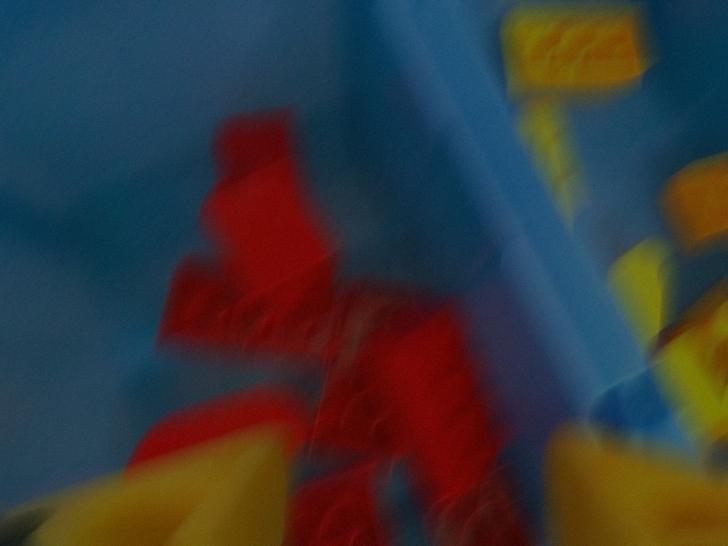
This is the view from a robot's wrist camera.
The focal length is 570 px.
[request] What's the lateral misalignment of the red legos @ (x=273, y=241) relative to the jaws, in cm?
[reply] 4.8cm left
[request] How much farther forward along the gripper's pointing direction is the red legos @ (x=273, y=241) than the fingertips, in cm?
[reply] Approx. 10.4cm
